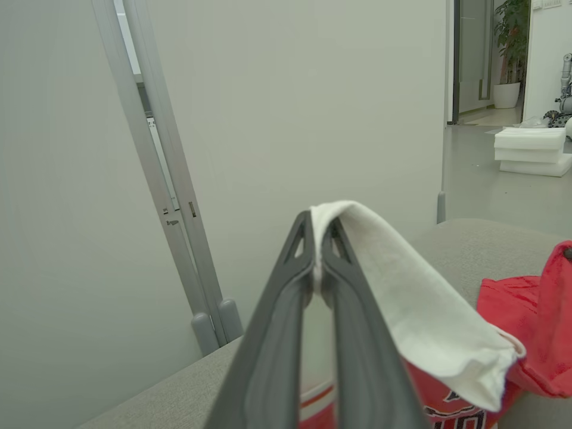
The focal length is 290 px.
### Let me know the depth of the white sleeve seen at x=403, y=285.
0.10 m

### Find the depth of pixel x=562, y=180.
1.67 m

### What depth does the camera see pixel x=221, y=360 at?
0.41 m

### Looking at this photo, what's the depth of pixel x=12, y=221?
0.49 m

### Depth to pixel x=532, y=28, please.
2.90 m

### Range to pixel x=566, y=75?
2.67 m

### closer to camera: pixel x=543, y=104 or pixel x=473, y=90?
Pixel x=543, y=104

